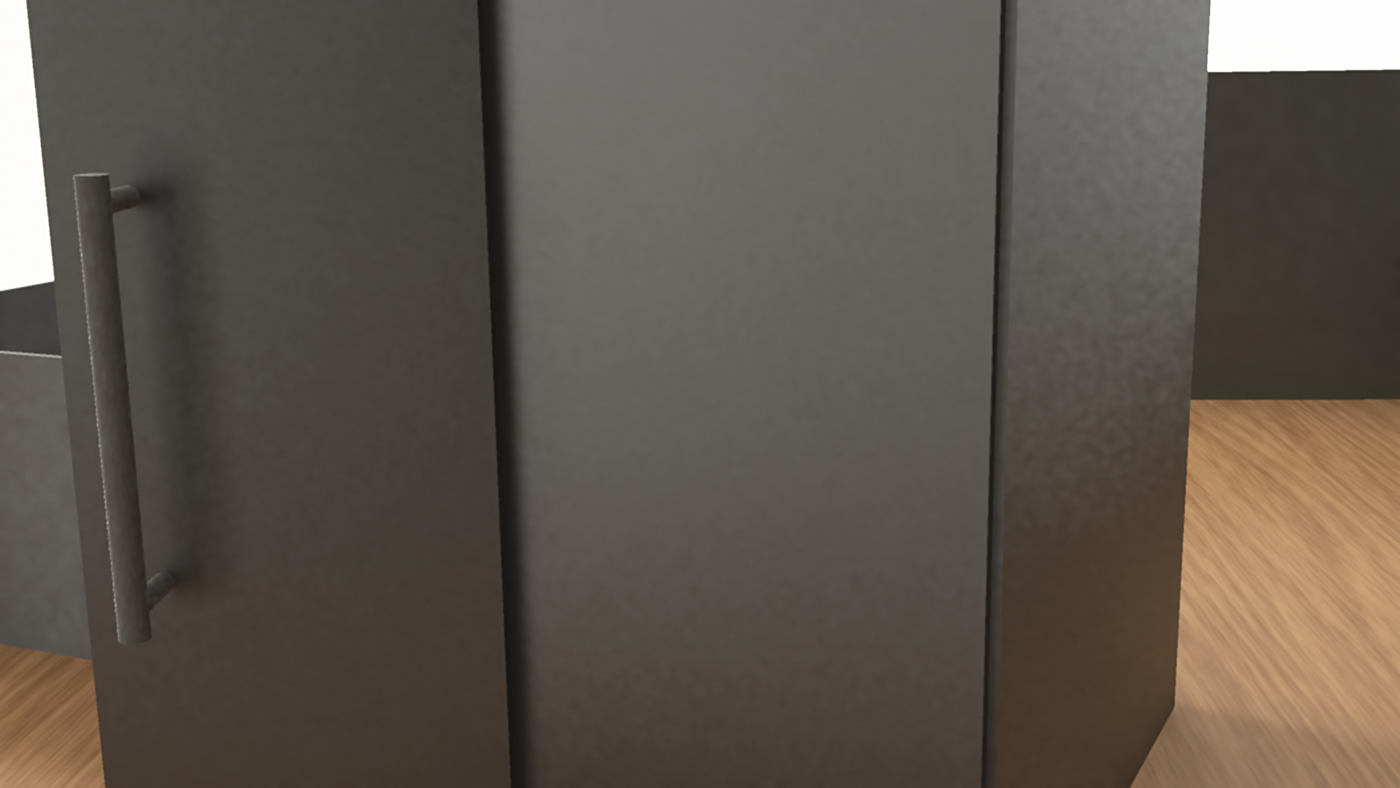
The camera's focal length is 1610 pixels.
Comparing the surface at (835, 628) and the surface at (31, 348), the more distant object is the surface at (31, 348).
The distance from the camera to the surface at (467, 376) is 0.562 meters.
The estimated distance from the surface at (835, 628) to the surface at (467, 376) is 0.155 meters.
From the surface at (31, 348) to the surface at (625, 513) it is 0.719 meters.
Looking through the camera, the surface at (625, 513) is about 0.557 meters away.
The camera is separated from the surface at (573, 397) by 0.557 meters.
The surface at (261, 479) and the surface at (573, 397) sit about 0.117 meters from each other.
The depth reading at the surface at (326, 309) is 0.558 meters.
